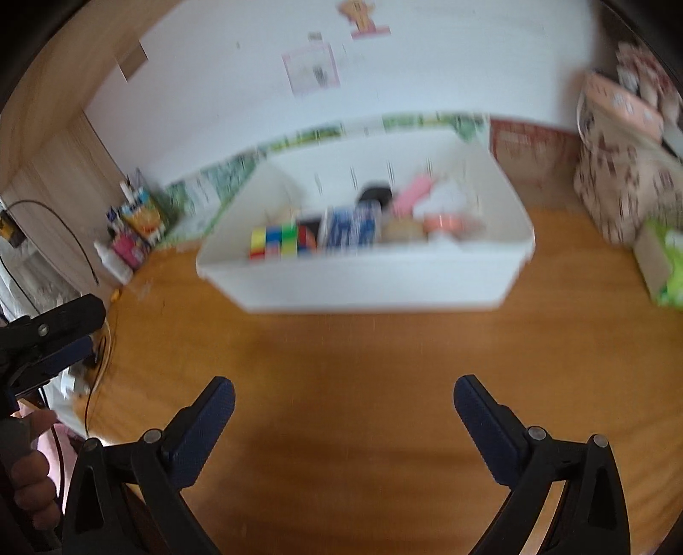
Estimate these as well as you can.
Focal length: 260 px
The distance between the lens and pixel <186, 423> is 7.0 cm.
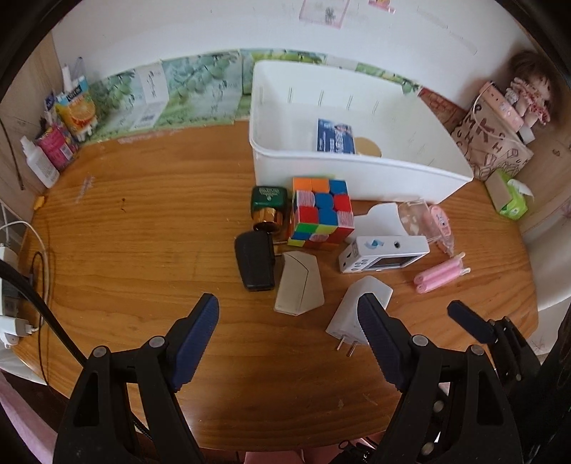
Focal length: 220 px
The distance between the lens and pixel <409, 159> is 33.4 cm.
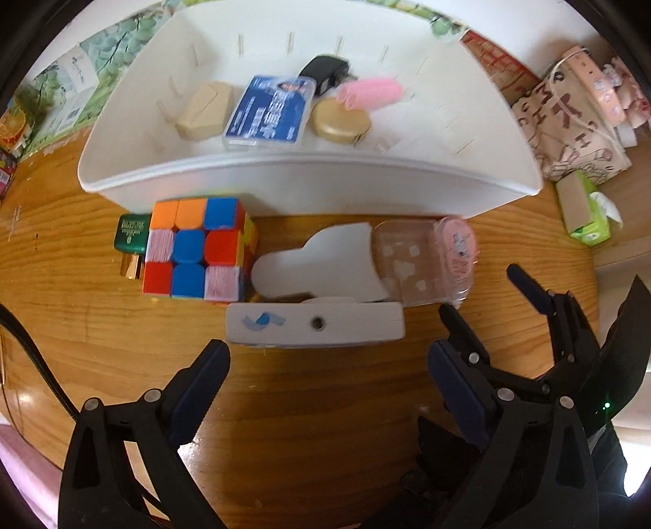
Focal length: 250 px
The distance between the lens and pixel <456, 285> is 17.8 cm.
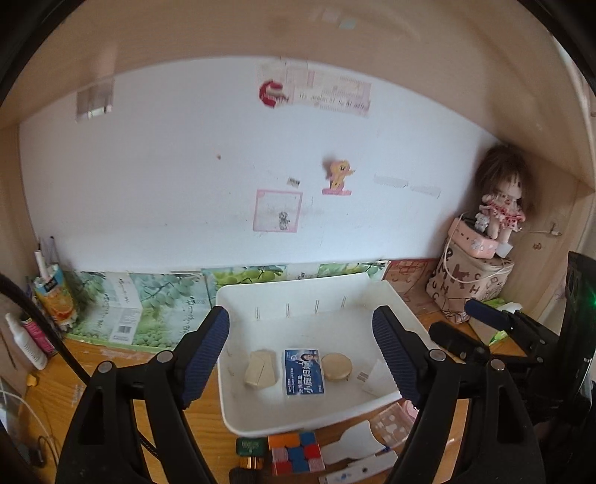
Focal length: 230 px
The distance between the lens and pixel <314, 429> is 24.3 cm.
